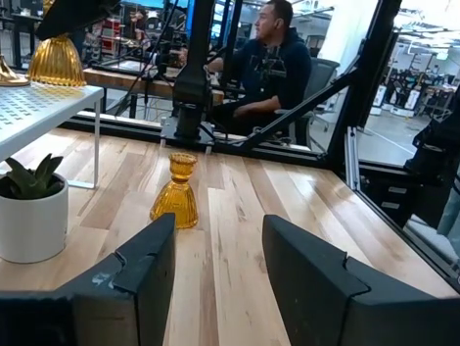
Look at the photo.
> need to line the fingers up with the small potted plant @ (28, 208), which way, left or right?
Left
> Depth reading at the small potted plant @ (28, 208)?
31.1 cm
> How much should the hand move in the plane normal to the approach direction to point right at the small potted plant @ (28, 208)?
17.4 cm left / 7.7 cm down
